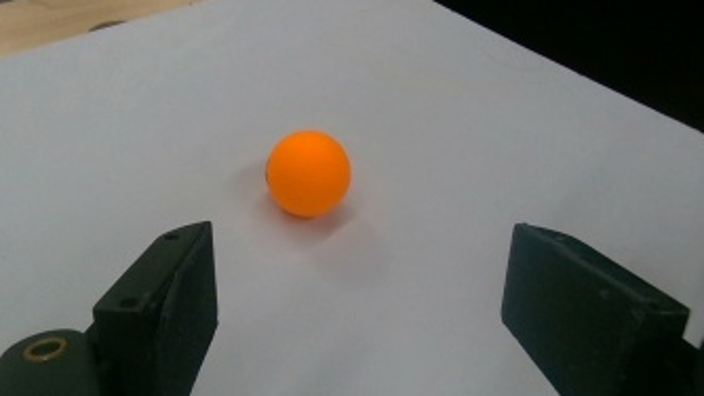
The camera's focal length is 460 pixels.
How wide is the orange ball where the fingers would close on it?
3.9 cm

